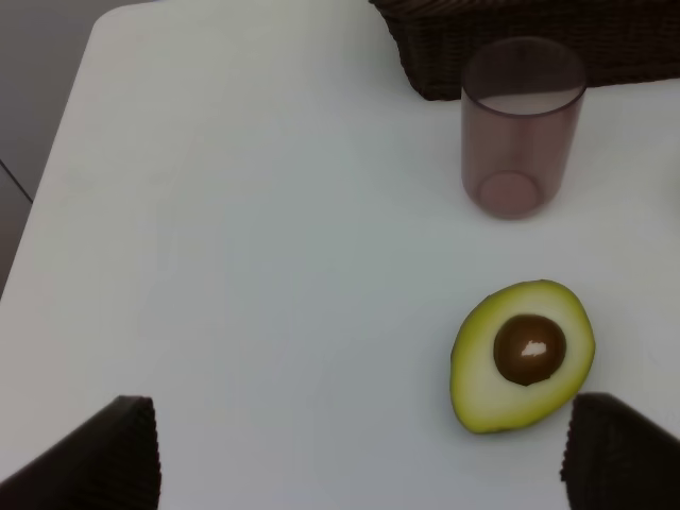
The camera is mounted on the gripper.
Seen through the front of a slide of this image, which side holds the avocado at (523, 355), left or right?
right
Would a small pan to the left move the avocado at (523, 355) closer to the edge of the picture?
yes
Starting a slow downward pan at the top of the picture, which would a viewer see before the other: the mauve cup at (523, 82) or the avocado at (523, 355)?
the mauve cup
